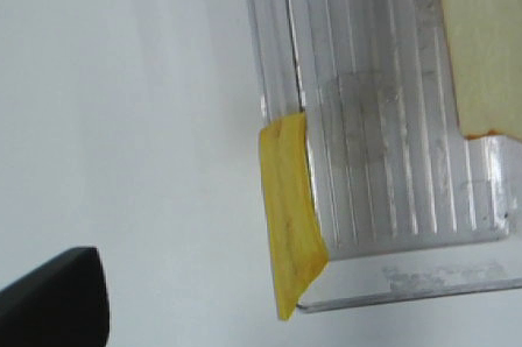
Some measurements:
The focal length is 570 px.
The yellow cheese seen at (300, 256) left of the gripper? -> yep
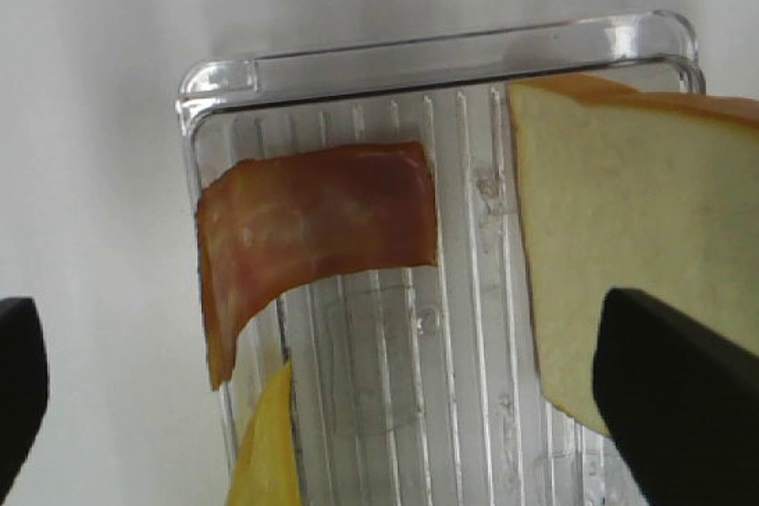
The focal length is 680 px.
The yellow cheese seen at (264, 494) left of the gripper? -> yep
